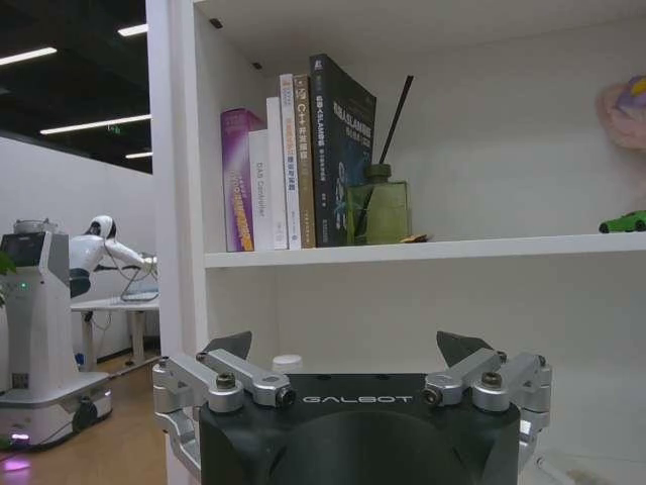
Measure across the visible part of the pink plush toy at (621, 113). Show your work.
True size ≈ 8.7 cm
Edge pixels: (621, 85), (621, 146)
Size in the image = 146 - 85 = 61 px
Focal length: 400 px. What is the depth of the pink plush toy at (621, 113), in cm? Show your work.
Distance = focal length * true size / size in the image = 400 * 8.7 / 61 = 57.0 cm
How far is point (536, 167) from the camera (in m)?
0.635
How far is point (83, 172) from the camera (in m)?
4.073
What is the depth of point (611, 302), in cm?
61.0
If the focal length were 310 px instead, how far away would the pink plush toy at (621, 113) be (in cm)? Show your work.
Distance = focal length * true size / size in the image = 310 * 8.7 / 61 = 44.2 cm
